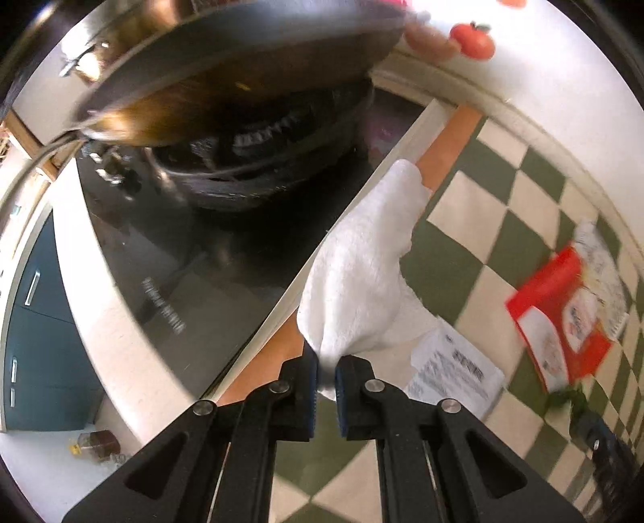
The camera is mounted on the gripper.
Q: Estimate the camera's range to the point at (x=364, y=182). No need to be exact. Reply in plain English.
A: Maybe 0.22 meters.
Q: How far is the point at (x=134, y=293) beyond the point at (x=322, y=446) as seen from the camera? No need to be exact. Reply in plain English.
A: 0.05 meters farther.
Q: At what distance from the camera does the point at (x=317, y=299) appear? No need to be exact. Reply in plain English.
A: It's about 0.11 meters away.
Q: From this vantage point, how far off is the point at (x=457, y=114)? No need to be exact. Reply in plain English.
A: The depth is 0.25 meters.
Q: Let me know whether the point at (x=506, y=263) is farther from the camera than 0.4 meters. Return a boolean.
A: false
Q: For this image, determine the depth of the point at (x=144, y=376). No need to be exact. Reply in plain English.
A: 0.18 meters or so.
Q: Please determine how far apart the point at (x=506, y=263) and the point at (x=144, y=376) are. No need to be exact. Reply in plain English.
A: That's roughly 0.36 meters.
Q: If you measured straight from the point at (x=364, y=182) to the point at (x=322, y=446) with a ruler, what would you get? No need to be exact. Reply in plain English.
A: It comes to 0.23 meters.
